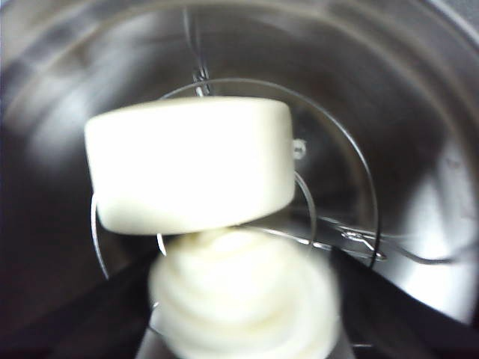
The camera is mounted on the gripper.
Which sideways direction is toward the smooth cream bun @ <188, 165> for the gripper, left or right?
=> left
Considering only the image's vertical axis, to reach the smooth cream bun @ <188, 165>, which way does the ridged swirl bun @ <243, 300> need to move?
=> up
